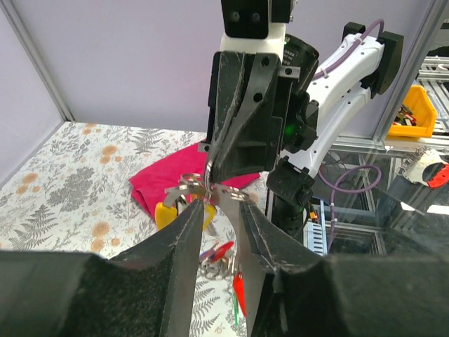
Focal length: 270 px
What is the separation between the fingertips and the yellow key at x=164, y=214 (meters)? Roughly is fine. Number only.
0.07
